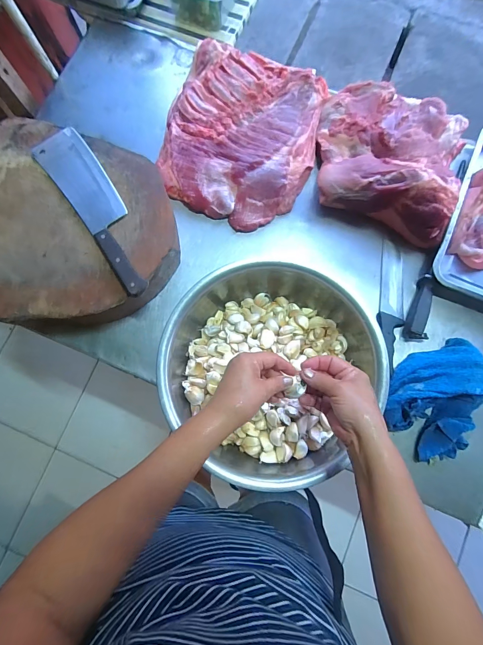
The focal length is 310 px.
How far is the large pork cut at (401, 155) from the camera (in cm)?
64.8
